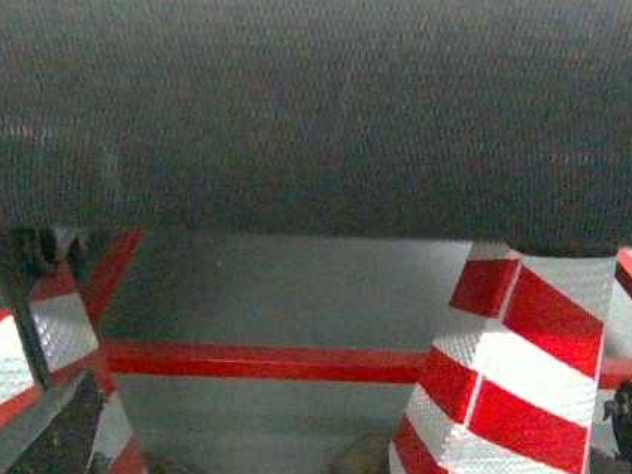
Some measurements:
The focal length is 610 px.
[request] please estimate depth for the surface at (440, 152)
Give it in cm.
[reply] Its depth is about 14 cm.
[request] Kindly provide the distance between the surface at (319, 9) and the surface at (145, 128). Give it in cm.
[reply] 5 cm
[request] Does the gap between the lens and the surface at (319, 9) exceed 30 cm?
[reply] No.
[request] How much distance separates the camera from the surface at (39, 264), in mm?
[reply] Depth: 506 mm.
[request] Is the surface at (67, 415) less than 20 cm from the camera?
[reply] Yes.
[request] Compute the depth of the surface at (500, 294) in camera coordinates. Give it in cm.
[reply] It's about 59 cm away.
